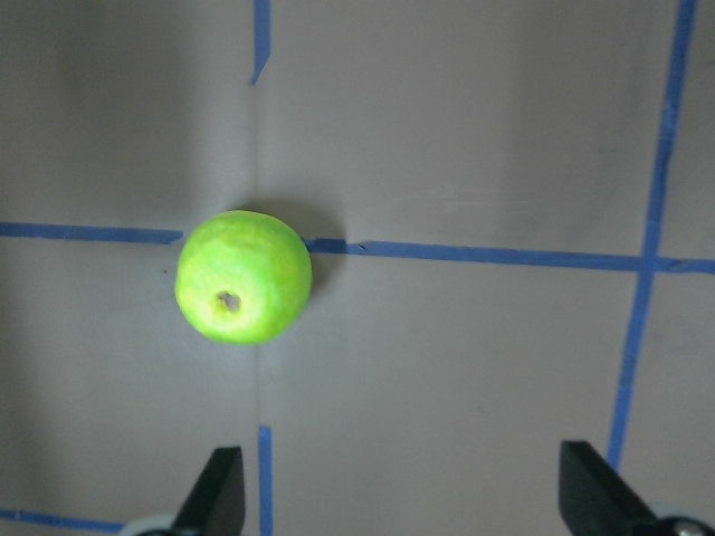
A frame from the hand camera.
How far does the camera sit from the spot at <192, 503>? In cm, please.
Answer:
11.6 cm.
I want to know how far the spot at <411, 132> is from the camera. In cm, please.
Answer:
31.6 cm.
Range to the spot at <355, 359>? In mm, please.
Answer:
357 mm.
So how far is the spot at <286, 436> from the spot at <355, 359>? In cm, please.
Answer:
8.1 cm.
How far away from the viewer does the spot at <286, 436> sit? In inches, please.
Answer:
14.9 in.
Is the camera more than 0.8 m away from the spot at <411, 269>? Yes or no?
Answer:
No.
